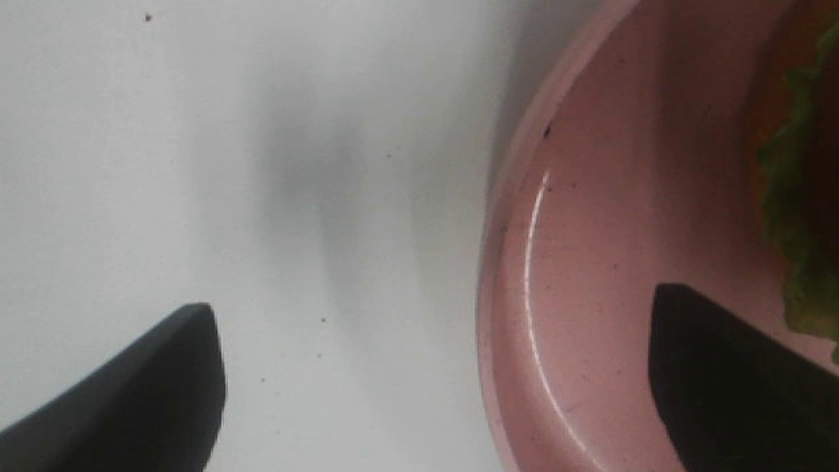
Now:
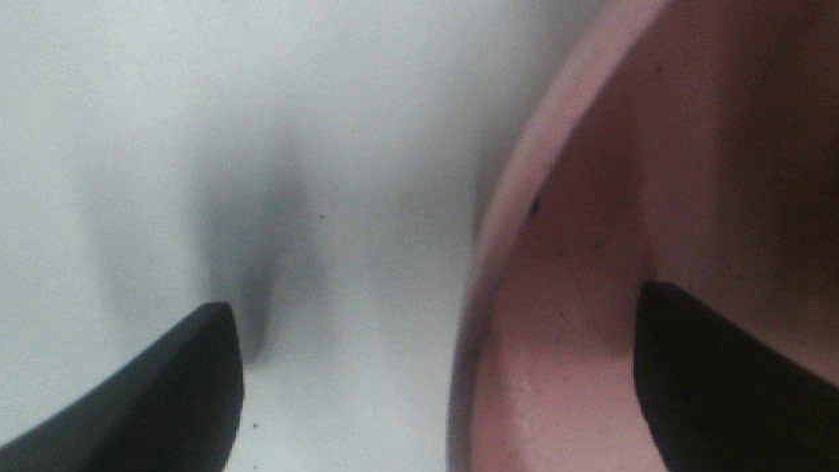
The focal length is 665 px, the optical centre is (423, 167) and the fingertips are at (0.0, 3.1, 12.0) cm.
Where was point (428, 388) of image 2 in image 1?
[455, 287]
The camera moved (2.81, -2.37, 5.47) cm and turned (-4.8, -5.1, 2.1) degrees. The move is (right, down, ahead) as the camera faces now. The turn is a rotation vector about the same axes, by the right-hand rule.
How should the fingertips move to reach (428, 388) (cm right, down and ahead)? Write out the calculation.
Same point in image 1: (455, 287)
Lens distortion: small
Without the rotation = (455, 287) rotated by (4.8, 5.1, -2.1) degrees = (517, 229)
Parallax in y = 229 - 388 = -159 px
Pixels from centre = 229 - 167 = 62 px
Depth = (focal length * move down - pixels from centre * move ahead) / parallax = (665 * (-2.37) - 62 * 5.47) / (-159) = (-1576.05 - 339.14) / (-159) = -1915.19 / (-159) = 12.0 cm
Right of the camera = (x - centre x) * depth / focal length = (428 - 423) * 12.0 / 665 = 0.1 cm
Down from the camera = (y - centre y) * depth / focal length = (388 - 167) * 12.0 / 665 = 4.0 cm
From the fingertips = (right, down, depth) - fingertips = (0.1, 4.0, 12.0) - (0.0, 3.1, 12.0) = (0.1, 0.9, 0.0) cm
Between the fingers? yes
